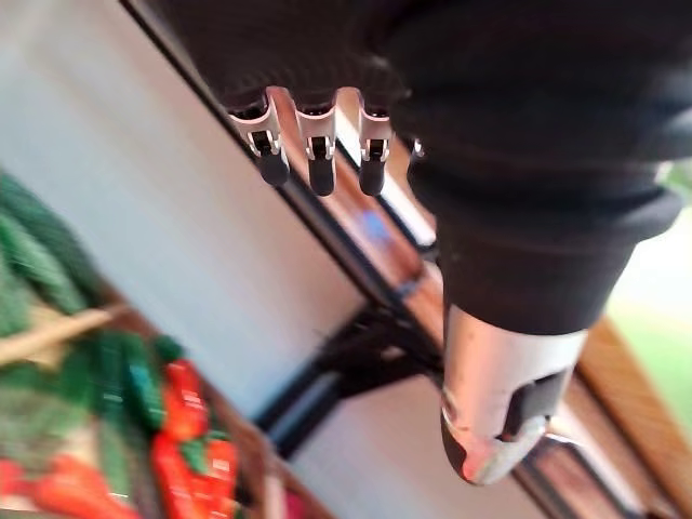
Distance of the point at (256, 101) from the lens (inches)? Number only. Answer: 4
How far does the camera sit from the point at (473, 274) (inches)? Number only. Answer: 3
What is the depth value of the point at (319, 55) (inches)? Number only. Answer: 3
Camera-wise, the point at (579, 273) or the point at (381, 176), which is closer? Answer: point at (579, 273)
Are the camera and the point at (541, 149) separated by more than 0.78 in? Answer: Yes.
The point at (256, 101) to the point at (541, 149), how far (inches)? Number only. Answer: 4
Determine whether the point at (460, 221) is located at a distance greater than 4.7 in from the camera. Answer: No.
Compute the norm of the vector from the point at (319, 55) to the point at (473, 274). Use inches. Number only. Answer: 2
